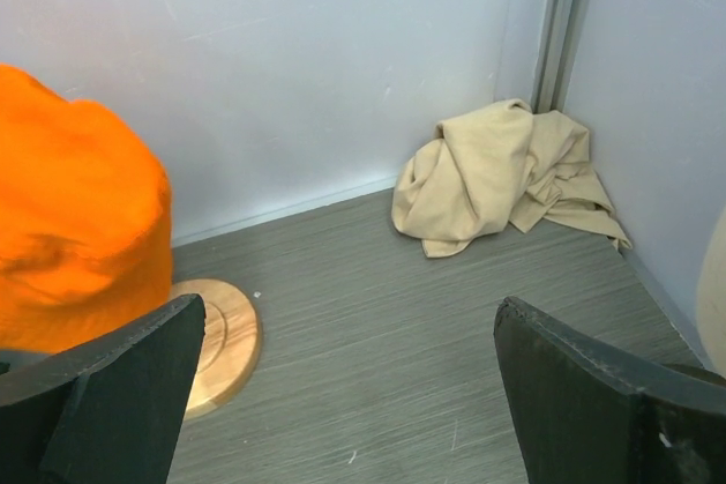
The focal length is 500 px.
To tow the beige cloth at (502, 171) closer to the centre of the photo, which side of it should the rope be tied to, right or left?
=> left
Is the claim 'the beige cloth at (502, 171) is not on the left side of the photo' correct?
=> yes
